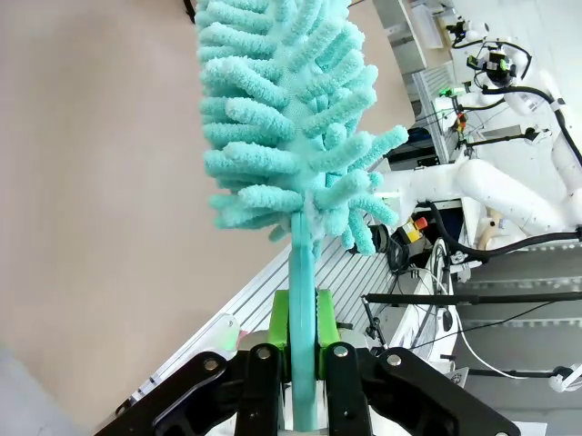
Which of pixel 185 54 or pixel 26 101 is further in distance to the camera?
pixel 185 54

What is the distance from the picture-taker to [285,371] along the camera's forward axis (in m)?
0.11

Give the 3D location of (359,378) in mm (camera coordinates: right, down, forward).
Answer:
(20, 46, 89)

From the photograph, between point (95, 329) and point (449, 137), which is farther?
point (449, 137)

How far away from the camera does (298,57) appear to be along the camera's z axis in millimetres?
112

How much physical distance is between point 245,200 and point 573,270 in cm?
414.5

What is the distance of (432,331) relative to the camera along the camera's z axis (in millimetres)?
1156

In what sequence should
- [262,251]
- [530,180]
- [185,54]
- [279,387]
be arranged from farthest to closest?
[530,180], [262,251], [185,54], [279,387]

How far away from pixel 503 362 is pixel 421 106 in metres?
2.29

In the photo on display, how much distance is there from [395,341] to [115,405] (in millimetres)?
806

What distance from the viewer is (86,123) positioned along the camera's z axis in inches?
11.82

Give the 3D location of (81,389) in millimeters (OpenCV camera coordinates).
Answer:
(-224, 177, 270)

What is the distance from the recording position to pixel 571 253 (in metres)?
2.94

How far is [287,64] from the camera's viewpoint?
11.5 centimetres

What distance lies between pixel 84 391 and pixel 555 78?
4.04m

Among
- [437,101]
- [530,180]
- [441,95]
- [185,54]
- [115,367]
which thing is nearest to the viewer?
[115,367]

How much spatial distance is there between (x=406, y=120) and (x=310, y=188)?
100.9 centimetres

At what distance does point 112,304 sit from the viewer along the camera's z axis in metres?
0.31

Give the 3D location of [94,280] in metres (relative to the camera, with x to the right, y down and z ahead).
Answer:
(-0.207, 0.060, 0.301)

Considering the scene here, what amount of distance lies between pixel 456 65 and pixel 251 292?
9.943 ft

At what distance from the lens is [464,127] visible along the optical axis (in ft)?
8.13

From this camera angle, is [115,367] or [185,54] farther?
[185,54]

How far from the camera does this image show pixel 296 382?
10.7cm
